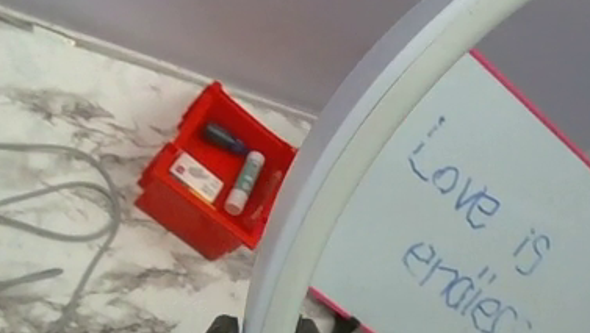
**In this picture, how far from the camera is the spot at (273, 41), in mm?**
774 mm

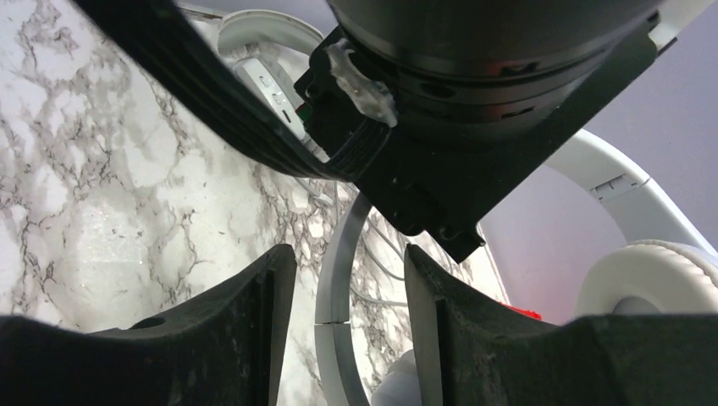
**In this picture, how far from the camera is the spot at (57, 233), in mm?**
300 mm

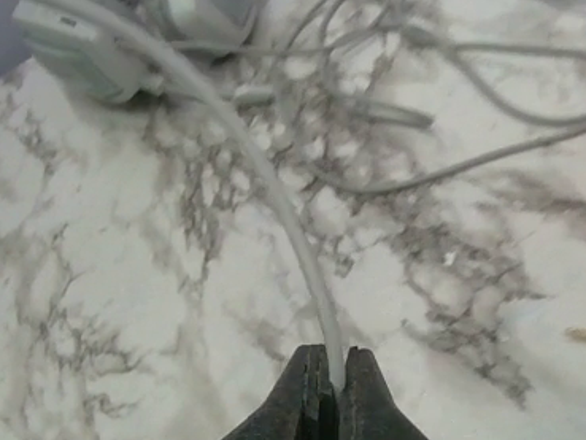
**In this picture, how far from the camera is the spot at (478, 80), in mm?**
420 mm

